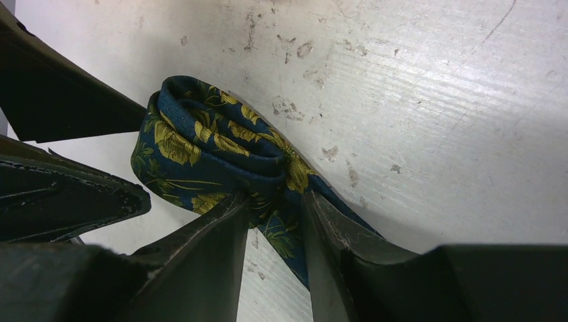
Operator: Report the depth value at point (27, 180). Round it.
Robot: Around 11 centimetres
Operator: From the camera, how far is point (282, 239)? Round it.
Robot: Around 15 centimetres
Operator: Which is closer to the camera if you compare point (364, 235) and point (411, 174)?
Robot: Point (364, 235)
Operator: Now determine: point (387, 20) or point (276, 284), which is farther from the camera?
Robot: Point (276, 284)
Operator: Would you say point (50, 174) sits under 18 centimetres away from the camera?
Robot: Yep
Operator: how far between point (387, 20) and point (282, 239)
Round it.
Robot: Around 12 centimetres
Operator: Please estimate how far point (27, 180) lies from point (411, 174). Round it.
Robot: Around 15 centimetres
